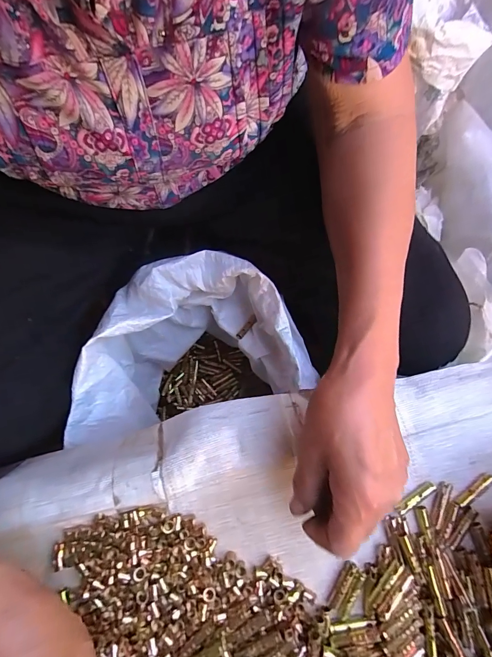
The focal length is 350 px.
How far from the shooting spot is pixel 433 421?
315mm

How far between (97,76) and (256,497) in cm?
32.9

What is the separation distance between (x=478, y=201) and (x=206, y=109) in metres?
0.499

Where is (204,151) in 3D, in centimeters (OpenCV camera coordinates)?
(-3.3, -14.3, 28.2)

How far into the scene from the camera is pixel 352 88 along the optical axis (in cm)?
25.5

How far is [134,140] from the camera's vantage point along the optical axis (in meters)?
0.257

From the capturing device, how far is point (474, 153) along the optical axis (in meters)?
0.569

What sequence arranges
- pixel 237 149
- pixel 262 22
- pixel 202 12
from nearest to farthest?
pixel 202 12, pixel 262 22, pixel 237 149

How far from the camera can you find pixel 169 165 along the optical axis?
11.18 inches

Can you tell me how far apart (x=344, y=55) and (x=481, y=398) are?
0.988 feet

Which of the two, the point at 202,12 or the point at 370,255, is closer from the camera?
the point at 202,12

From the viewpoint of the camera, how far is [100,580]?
0.920ft

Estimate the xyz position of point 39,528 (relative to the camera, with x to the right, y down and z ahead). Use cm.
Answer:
(-17.1, 16.5, 28.8)

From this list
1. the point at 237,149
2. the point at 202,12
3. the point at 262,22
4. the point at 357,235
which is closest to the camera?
the point at 202,12

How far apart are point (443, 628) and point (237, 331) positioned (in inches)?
13.69

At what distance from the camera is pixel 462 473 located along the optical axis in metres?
0.305

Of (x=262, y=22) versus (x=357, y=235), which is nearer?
(x=262, y=22)

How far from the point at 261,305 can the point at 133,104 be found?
23.7 centimetres

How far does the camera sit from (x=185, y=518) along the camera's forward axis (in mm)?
294

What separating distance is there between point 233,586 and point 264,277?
292 millimetres

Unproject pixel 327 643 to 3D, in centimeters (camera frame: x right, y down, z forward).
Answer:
(6.6, 25.3, 28.0)

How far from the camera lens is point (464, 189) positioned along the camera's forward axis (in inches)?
22.40

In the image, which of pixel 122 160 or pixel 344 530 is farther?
pixel 122 160
